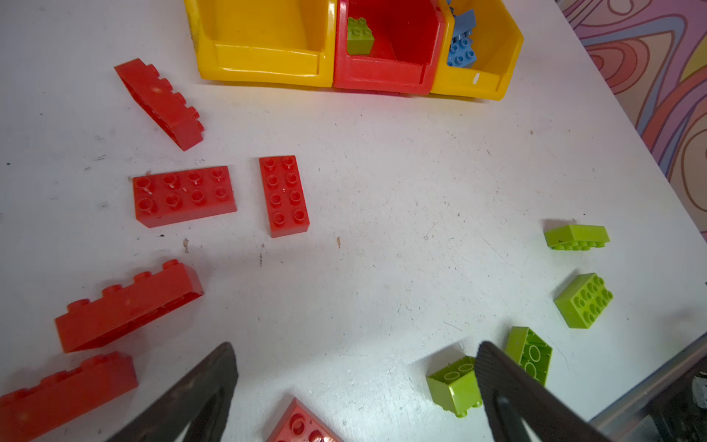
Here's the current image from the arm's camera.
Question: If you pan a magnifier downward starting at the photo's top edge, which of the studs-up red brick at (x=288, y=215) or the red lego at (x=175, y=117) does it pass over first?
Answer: The red lego

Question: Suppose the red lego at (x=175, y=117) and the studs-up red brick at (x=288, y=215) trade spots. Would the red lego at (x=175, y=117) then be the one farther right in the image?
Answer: Yes

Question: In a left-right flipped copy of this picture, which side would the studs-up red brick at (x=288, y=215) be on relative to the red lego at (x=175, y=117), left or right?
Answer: Left

